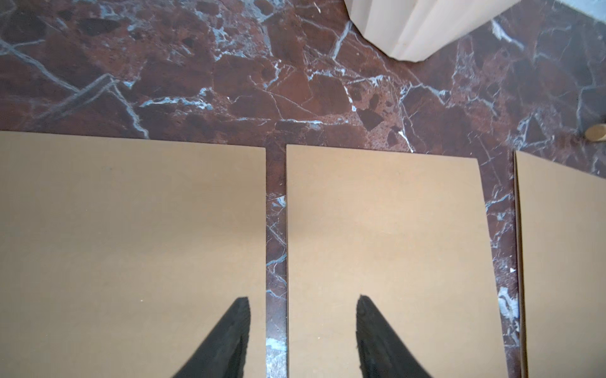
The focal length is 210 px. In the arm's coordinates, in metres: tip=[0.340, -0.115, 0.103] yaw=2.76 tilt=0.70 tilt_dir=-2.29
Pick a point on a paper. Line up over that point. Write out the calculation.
Paper: at (388, 225)
Where the gripper would land: (272, 270)
Offset right in the picture ≈ 0.117 m
Offset up in the picture ≈ 0.036 m
Picture right, in the arm's axes = (cos(yaw), sin(yaw)) = (cos(2.76), sin(2.76)) = (-0.928, 0.372)
Picture up, in the arm's axes = (-sin(yaw), cos(yaw)) = (-0.372, -0.928)
Move = offset right × picture right + offset up × picture up = 0.117 × (-0.928, 0.372) + 0.036 × (-0.372, -0.928) = (-0.122, 0.010) m
Target = tip + move = (0.340, -0.115) + (-0.122, 0.010) = (0.218, -0.105) m
Length of the move = √((-0.122)² + 0.010²) = 0.122 m
Lined up before the move (within 0.02 m)? 0.122 ≥ 0.02, so no
